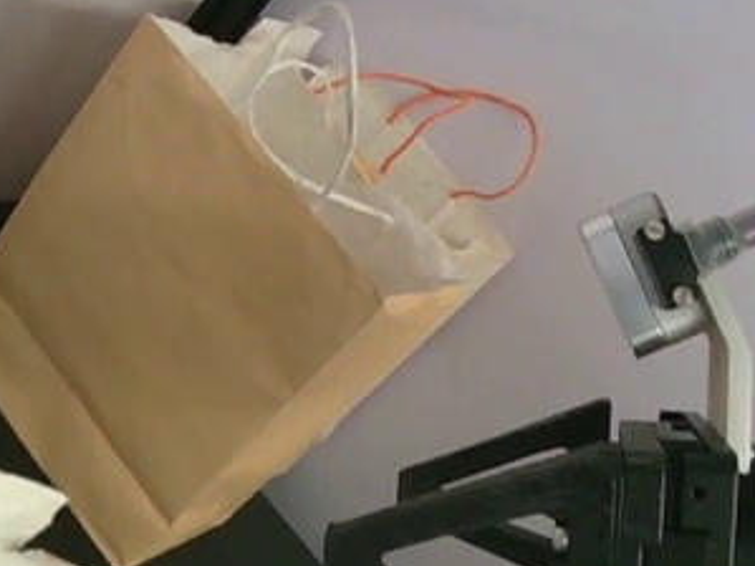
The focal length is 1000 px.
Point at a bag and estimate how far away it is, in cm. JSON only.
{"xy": [185, 301], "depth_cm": 56.1}
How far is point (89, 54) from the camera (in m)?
0.705
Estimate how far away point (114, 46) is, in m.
0.719
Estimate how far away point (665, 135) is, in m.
0.664
